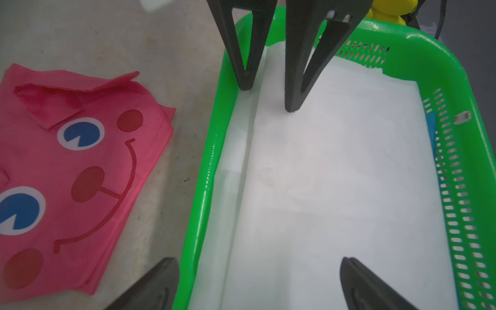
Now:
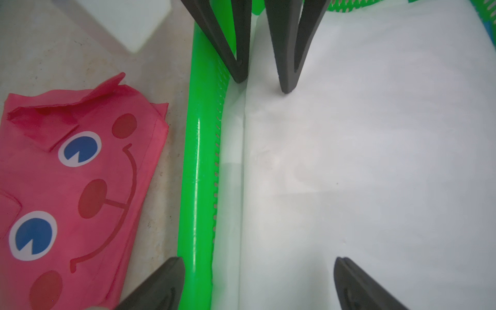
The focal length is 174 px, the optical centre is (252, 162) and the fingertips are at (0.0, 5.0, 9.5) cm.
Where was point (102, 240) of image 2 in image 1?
[91, 226]
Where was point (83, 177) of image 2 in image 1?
[81, 162]
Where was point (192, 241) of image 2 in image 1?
[194, 243]
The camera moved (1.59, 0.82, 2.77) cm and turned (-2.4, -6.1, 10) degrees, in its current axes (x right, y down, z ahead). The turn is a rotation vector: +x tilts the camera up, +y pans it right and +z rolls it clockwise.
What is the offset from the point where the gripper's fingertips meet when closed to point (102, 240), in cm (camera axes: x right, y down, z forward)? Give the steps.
Match in image 1: (91, 226)
Lens distortion: small
Without the rotation = (91, 226) rotated by (2.4, 6.1, -10) degrees = (136, 236)
Shift in x = 136 - 102 = 34 px
Pixels from centre = 136 - 252 = -116 px
Depth = (focal length · move right - pixels from centre · move ahead) / shift = (174 · 1.59 - (-116) · 2.77) / 34 = (276.66 - (-321.32)) / 34 = 597.98 / 34 = 17.6 cm
Right of the camera ≈ -15.4 cm
Down from the camera ≈ 7.5 cm
From the fingertips = (right, down, depth) - fingertips = (-15.4, 7.5, 17.6) - (0.0, 5.0, 9.5) = (-15.4, 2.5, 8.1) cm
Between the fingers? no
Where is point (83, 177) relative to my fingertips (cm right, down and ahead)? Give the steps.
Match in image 1: (81, 162)
Lens distortion: small
Without the rotation = (81, 162) rotated by (2.4, 6.1, -10) degrees = (116, 181)
Shift in x = 116 - 83 = 33 px
Pixels from centre = 116 - 252 = -136 px
Depth = (focal length · move right - pixels from centre · move ahead) / shift = (174 · 1.59 - (-136) · 2.77) / 33 = (276.66 - (-376.72)) / 33 = 653.38 / 33 = 19.8 cm
Right of the camera ≈ -19.4 cm
Down from the camera ≈ 1.6 cm
From the fingertips = (right, down, depth) - fingertips = (-19.4, 1.6, 19.8) - (0.0, 5.0, 9.5) = (-19.4, -3.4, 10.3) cm
Between the fingers? no
